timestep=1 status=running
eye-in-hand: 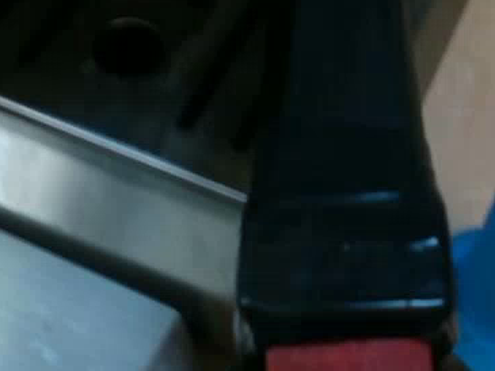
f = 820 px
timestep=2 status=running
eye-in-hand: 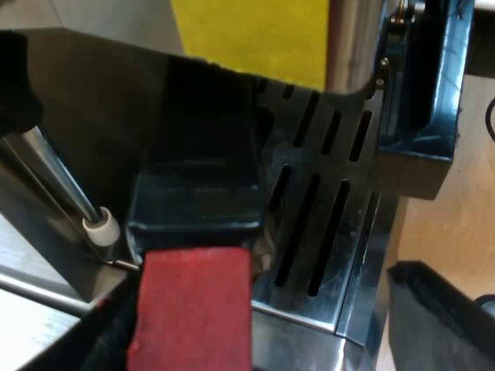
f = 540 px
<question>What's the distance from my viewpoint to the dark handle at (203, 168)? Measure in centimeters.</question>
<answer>9.8 centimeters</answer>
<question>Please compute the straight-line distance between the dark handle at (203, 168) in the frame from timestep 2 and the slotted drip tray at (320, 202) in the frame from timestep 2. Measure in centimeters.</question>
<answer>17.5 centimeters</answer>
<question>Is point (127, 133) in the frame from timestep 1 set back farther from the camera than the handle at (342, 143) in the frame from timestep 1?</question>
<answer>yes</answer>
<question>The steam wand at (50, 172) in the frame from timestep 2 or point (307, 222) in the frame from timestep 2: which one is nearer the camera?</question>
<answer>the steam wand at (50, 172) in the frame from timestep 2</answer>
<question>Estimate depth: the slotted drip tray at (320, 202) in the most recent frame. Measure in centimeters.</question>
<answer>26.8 centimeters</answer>
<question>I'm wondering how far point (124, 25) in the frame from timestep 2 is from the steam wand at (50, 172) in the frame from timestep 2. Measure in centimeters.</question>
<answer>10.8 centimeters</answer>
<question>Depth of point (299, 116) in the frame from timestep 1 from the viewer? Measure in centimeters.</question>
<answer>10.8 centimeters</answer>
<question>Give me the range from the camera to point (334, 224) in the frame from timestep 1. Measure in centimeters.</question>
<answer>9.7 centimeters</answer>
